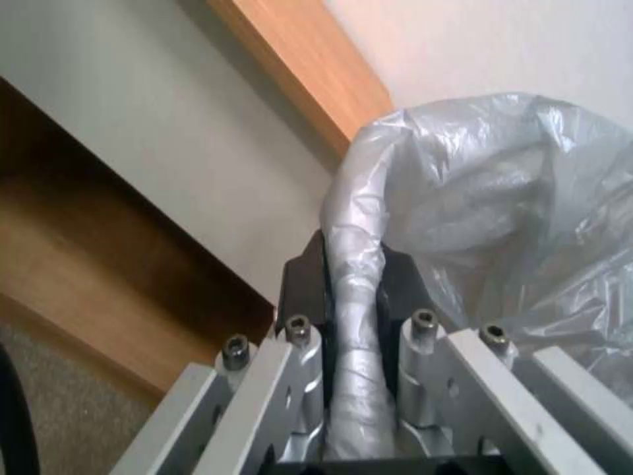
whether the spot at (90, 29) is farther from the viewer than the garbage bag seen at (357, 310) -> Yes.
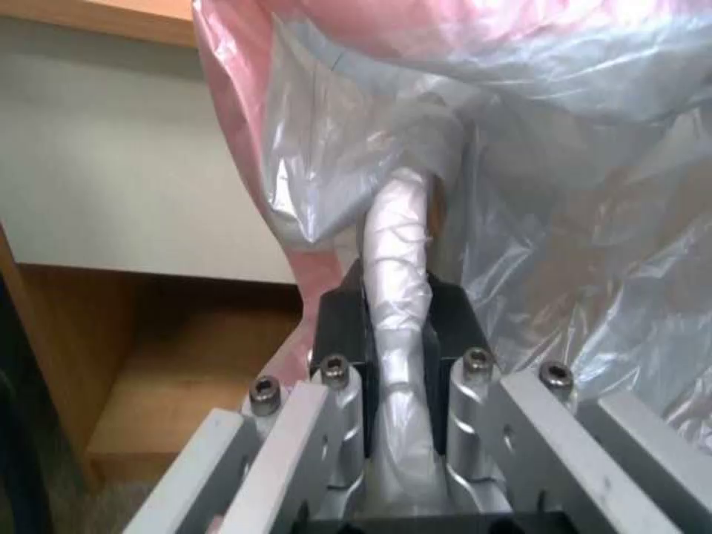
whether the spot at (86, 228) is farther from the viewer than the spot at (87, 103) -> Yes.
